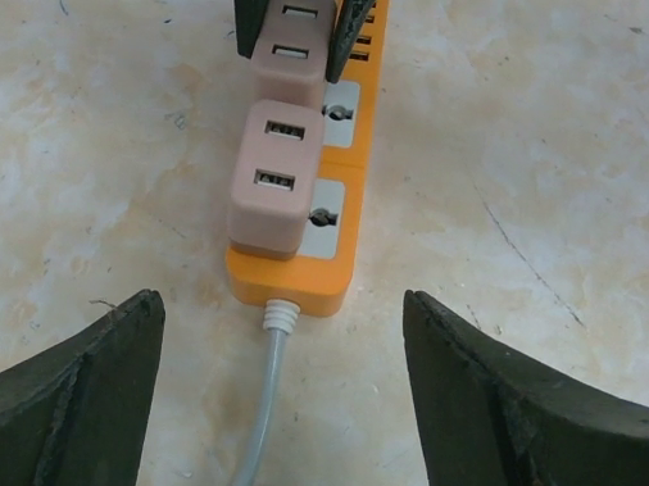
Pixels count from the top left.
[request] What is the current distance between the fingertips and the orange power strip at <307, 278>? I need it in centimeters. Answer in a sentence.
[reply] The gap between the jaw tips and the orange power strip at <307, 278> is about 6.0 centimeters.
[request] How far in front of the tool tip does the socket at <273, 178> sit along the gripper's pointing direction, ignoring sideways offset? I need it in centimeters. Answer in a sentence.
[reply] For the fingertips to be even with the socket at <273, 178>, the arm must advance 4.4 centimeters.
